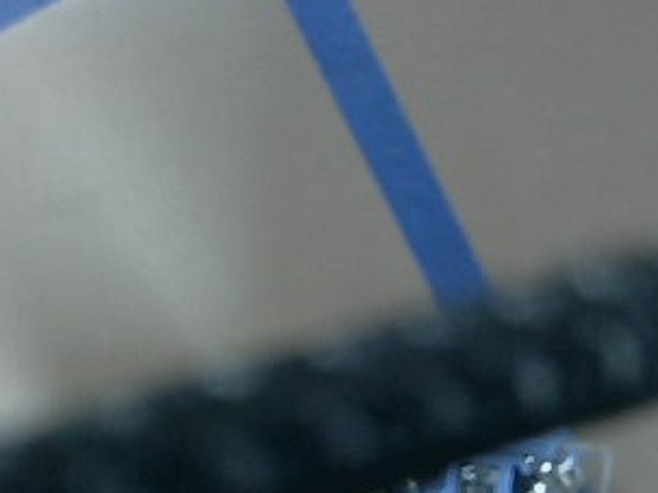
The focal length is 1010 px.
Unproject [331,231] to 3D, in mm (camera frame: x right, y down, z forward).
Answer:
(0, -3, 181)

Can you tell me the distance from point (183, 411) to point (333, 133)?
2.19 inches

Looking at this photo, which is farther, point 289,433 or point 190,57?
point 190,57

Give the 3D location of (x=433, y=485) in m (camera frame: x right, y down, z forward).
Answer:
(0.015, 0.035, 0.146)

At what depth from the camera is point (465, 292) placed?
0.596 ft

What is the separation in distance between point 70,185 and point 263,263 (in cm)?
3.7

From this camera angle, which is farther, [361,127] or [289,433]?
[361,127]

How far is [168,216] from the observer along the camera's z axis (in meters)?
0.18

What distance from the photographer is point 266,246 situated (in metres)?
0.18

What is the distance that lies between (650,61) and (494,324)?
0.177ft

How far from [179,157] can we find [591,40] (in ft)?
0.25

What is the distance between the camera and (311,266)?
0.18m

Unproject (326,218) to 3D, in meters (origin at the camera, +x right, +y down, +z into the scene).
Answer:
(0.000, -0.005, 0.181)

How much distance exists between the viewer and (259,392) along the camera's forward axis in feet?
0.54

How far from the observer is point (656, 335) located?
0.576ft

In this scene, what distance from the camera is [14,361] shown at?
0.18 m

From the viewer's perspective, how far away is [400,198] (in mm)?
180

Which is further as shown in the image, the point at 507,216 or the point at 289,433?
the point at 507,216

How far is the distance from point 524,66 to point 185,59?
5.9cm

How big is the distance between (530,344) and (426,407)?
0.080 feet

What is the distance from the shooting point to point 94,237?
18.2cm
